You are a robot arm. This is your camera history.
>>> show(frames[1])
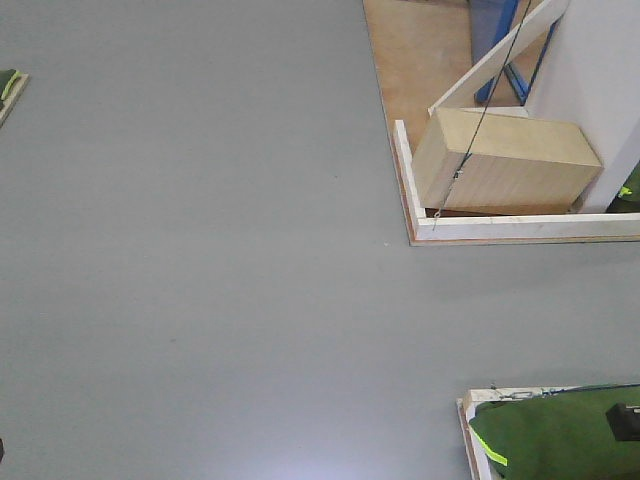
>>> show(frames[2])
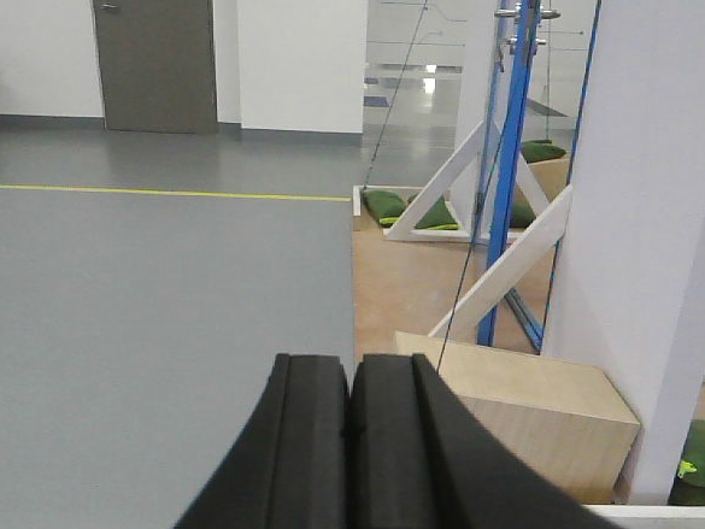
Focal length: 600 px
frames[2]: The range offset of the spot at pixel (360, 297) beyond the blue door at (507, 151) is 0.6 meters.
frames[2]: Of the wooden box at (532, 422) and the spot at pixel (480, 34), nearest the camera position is the wooden box at (532, 422).
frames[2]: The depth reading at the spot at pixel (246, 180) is 3.6 meters.
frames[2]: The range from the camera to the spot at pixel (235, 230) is 2.8 meters.
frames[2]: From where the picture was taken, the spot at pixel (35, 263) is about 2.4 meters away.
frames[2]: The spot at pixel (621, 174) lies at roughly 1.3 meters from the camera.
